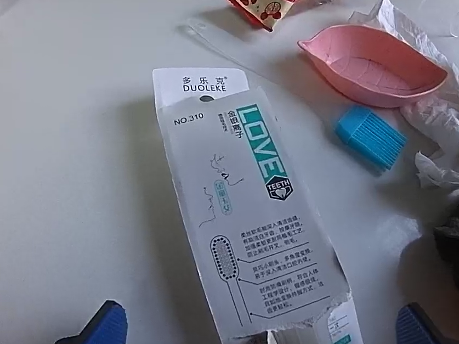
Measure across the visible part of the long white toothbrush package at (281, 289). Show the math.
True size ≈ 5.2 cm
Endpoints: (211, 313), (341, 269)
Size in the image = √((341 − 211)² + (313 − 269)²) = 137 px
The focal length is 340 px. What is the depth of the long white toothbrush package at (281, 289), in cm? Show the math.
Depth = focal length × true size / size in the image = 340 × 5.2 / 137 = 12.9 cm
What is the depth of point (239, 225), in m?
0.132
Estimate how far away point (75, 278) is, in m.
0.132
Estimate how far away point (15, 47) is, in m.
0.180
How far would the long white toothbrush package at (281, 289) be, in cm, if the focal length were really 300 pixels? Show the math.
Depth = focal length × true size / size in the image = 300 × 5.2 / 137 = 11.4 cm
